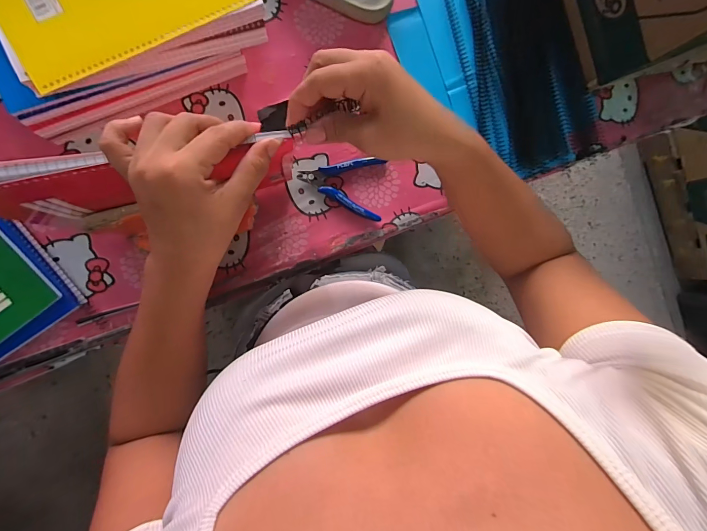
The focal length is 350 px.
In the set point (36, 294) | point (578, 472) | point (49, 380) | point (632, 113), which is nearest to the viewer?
point (578, 472)

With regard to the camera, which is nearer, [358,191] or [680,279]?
[358,191]

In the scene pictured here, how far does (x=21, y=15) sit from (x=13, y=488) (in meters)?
1.70

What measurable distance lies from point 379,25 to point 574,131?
33.3 centimetres

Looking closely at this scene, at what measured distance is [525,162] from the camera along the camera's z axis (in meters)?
0.52

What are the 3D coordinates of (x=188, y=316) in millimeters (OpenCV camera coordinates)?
(-132, 40, 275)

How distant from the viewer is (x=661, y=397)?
0.17 m

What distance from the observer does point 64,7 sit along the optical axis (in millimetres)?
344

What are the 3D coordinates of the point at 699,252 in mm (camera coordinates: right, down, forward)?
(1532, -59, 1531)

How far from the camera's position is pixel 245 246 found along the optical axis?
18.19 inches

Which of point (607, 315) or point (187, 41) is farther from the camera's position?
point (187, 41)

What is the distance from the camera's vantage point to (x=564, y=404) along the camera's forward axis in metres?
0.18

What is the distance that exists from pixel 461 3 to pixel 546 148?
0.793 feet

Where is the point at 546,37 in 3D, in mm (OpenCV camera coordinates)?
(287, -338, 514)

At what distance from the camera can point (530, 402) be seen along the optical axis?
0.18 m

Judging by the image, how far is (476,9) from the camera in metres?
0.50

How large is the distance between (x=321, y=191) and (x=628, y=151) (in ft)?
5.54

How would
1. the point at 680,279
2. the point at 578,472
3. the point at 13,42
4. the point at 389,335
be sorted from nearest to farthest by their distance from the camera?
1. the point at 578,472
2. the point at 389,335
3. the point at 13,42
4. the point at 680,279

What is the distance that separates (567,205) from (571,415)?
163.5cm

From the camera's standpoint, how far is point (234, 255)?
459 mm

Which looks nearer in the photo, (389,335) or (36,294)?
(389,335)

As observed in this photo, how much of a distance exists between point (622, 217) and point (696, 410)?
1.77 m

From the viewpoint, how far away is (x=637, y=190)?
5.150 ft
